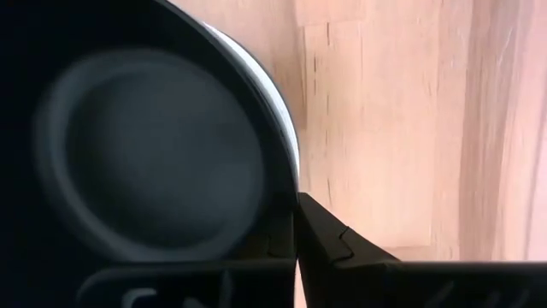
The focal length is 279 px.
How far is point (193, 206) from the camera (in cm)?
15.2
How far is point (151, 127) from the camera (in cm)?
14.5
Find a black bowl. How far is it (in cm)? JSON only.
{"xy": [154, 154], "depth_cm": 14.8}
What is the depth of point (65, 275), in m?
0.152
